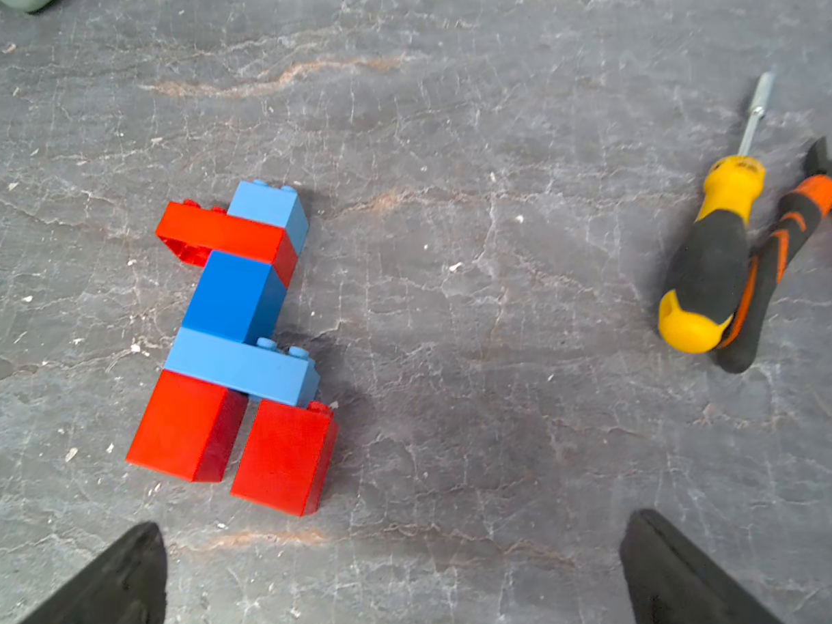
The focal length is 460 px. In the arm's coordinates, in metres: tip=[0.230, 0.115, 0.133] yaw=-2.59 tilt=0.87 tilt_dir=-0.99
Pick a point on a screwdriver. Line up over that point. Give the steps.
Screwdriver: at (711, 261)
Where the gripper would land: (400, 534)
Error right in the picture ≈ 0.152 m
Error up in the picture ≈ 0.115 m
Picture right, in the arm's axes = (cos(yaw), sin(yaw)) = (cos(-2.59), sin(-2.59)) = (-0.852, -0.524)
Picture up, in the arm's axes = (-sin(yaw), cos(yaw)) = (0.524, -0.852)
Move = error right · picture right + error up · picture up = 0.152 · (-0.852, -0.524) + 0.115 · (0.524, -0.852) = (-0.069, -0.178) m
New position = tip + move = (0.230, 0.115) + (-0.069, -0.178) = (0.161, -0.063) m
Length of the move = √((-0.069)² + (-0.178)²) = 0.191 m
Already lined up (within 0.02 m)? 0.191 ≥ 0.02, so no
